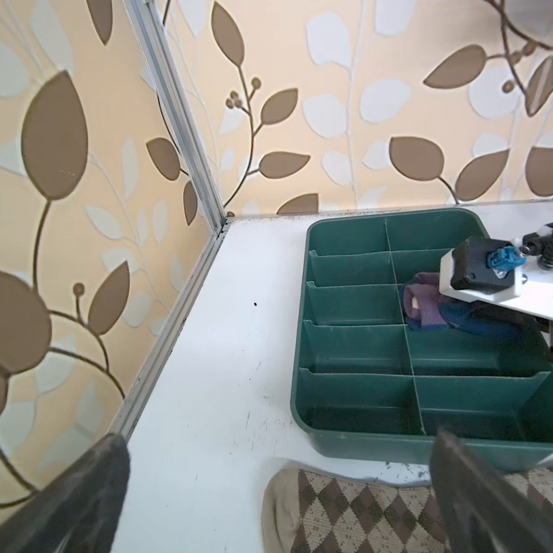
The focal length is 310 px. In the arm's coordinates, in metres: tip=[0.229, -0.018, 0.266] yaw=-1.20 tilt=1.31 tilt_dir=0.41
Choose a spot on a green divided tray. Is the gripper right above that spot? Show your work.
Green divided tray: pixel (386, 383)
Spot straight below the gripper: below the picture
Error right in the picture ~ 0.084 m
Error up in the picture ~ 0.133 m
Picture right, in the arm's axes = (cos(yaw), sin(yaw)) = (cos(-1.20), sin(-1.20)) = (0.362, -0.932)
Picture up, in the arm's axes = (-sin(yaw), cos(yaw)) = (0.932, 0.362)
Move = error right * picture right + error up * picture up = 0.084 * (0.362, -0.932) + 0.133 * (0.932, 0.362) = (0.154, -0.030) m
Target = tip + move = (0.229, -0.018) + (0.154, -0.030) = (0.383, -0.048) m
Distance to move = sqrt(0.154**2 + (-0.030)**2) = 0.157 m
Lined up (within 0.02 m)? 0.157 >= 0.02, so no
